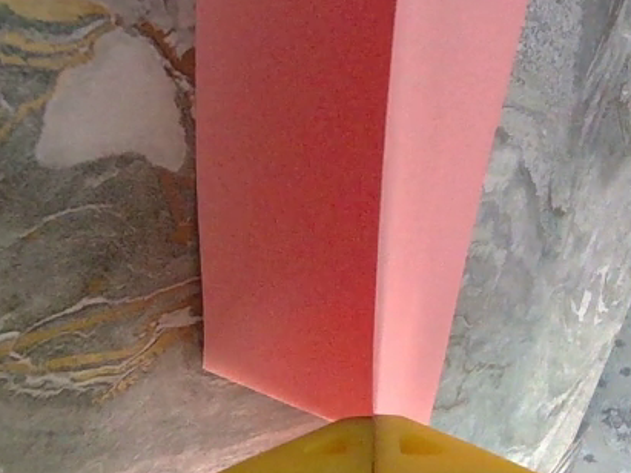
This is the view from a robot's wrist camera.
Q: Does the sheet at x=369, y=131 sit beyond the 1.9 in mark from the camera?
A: Yes
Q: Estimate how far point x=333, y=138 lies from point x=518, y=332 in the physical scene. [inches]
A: 9 in
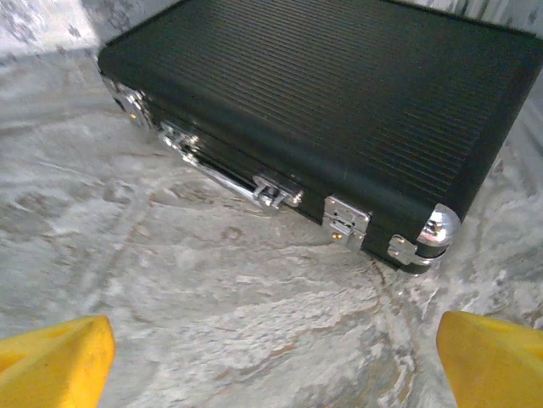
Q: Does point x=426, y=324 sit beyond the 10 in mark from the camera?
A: No
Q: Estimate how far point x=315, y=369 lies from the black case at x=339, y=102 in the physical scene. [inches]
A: 6 in
